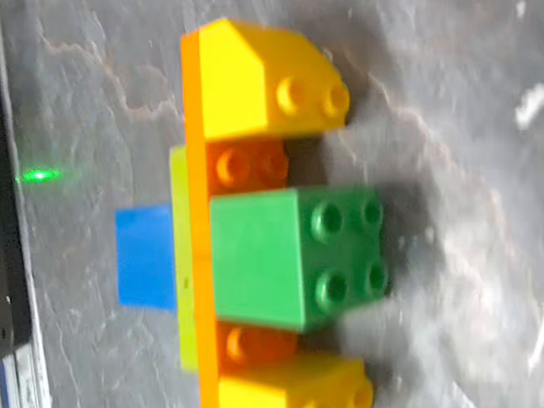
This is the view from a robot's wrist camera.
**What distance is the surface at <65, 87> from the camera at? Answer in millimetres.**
326

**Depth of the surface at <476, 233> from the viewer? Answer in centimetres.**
13.6

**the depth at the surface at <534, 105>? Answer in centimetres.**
12.1

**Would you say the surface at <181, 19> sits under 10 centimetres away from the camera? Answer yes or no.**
No.

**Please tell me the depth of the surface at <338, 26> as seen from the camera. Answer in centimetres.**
16.8

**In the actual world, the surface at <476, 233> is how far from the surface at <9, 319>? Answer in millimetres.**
308

